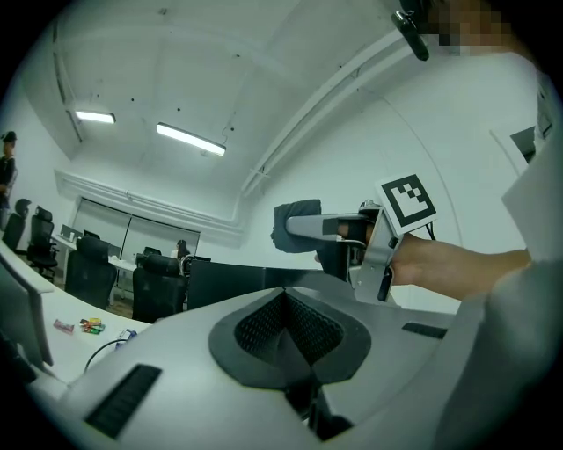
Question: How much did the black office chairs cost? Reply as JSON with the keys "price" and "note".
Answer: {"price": null, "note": "The price of the chairs can't be told from the photo."}

Question: I want to know how far the spot at column 188, row 145 is from the point at column 282, row 233. I need it in meters.
Answer: Estimated: 3.36 metres.

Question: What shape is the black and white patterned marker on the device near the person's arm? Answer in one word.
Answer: Square

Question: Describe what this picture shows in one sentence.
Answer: A fisheye view of a white-walled office with desks and black chairs, where a person's arm reaches in beside a hand-held gripper device.

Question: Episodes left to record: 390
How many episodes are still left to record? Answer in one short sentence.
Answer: There are 390 episodes left to record.

